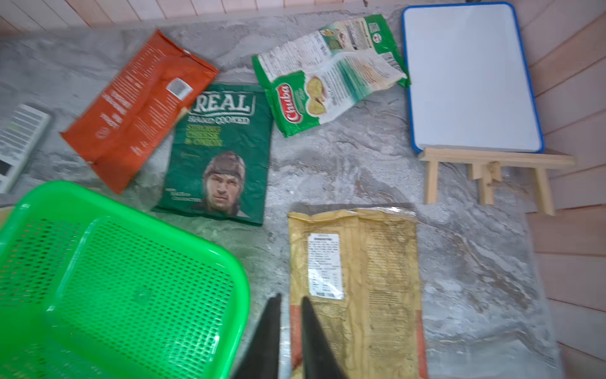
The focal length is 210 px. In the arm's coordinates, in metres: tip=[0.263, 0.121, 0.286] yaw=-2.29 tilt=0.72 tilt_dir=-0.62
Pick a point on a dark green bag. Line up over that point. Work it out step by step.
Dark green bag: at (215, 180)
Where the gripper would land: (306, 263)
Error right in the image ≈ -0.161 m
Error up in the image ≈ 0.130 m
Image right, in the arm's axes = (cos(yaw), sin(yaw)) = (cos(-2.29), sin(-2.29)) = (-0.659, -0.752)
Image up, in the arm's axes = (-sin(yaw), cos(yaw)) = (0.752, -0.659)
Move = error right × image right + error up × image up = -0.161 × (-0.659, -0.752) + 0.130 × (0.752, -0.659) = (0.204, 0.035) m
New position = tip + move = (0.263, 0.121) + (0.204, 0.035) = (0.467, 0.156) m
Distance to move = √(0.204² + 0.035²) = 0.207 m
Already lined up (within 0.02 m)? 0.207 ≥ 0.02, so no
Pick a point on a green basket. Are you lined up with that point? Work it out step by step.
Green basket: at (125, 299)
Where the gripper would land: (306, 263)
Error right in the image ≈ -0.308 m
Error up in the image ≈ -0.058 m
Image right, in the arm's axes = (cos(yaw), sin(yaw)) = (cos(-2.29), sin(-2.29)) = (-0.659, -0.752)
Image up, in the arm's axes = (-sin(yaw), cos(yaw)) = (0.752, -0.659)
Move = error right × image right + error up × image up = -0.308 × (-0.659, -0.752) + (-0.058) × (0.752, -0.659) = (0.159, 0.270) m
New position = tip + move = (0.263, 0.121) + (0.159, 0.270) = (0.422, 0.391) m
Distance to move = √(0.159² + 0.270²) = 0.313 m
Lined up (within 0.02 m)? 0.313 ≥ 0.02, so no
